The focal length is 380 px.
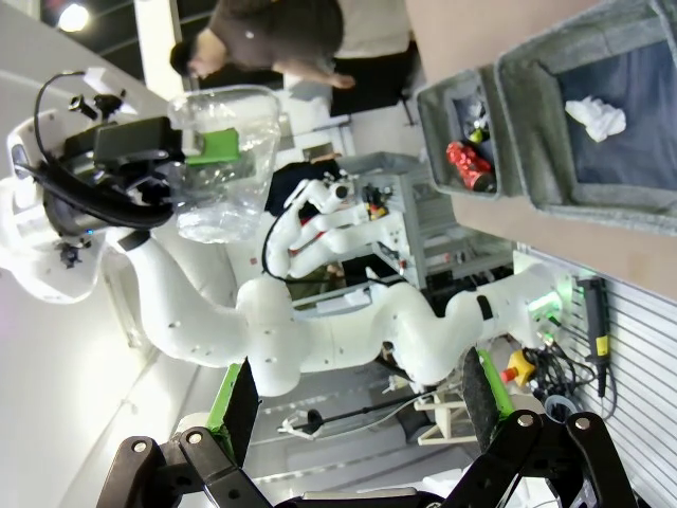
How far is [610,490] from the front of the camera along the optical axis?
61 mm

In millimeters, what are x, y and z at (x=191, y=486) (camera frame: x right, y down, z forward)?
(-38, 59, 85)

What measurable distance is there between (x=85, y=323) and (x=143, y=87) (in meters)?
2.926

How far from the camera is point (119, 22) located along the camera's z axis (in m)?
4.555

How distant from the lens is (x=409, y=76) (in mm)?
2616

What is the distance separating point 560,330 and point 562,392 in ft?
0.585

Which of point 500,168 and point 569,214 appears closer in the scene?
point 569,214

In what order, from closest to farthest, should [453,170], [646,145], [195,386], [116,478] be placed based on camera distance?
[116,478] < [646,145] < [453,170] < [195,386]

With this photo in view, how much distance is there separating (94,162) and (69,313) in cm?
197.5

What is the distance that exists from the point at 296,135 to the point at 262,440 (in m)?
4.064

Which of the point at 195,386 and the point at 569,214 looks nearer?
the point at 569,214

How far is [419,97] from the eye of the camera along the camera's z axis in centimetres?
76.3

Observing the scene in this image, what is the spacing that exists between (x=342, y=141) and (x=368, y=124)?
88.6 cm

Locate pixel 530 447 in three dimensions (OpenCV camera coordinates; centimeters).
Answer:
(5.2, 4.9, 8.6)

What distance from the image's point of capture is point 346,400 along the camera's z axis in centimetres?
469.9

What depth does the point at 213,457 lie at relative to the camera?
8.5 cm

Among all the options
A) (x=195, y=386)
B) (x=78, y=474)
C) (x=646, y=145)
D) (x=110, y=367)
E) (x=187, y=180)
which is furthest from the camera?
(x=195, y=386)

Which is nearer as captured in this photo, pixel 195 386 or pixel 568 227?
pixel 568 227

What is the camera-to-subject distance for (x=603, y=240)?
442 mm

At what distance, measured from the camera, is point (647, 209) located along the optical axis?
33.2 cm

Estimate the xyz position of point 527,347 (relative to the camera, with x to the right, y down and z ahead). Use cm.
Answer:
(51.2, 22.6, 93.0)

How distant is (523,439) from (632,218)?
345 mm

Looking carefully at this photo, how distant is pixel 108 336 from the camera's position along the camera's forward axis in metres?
2.036
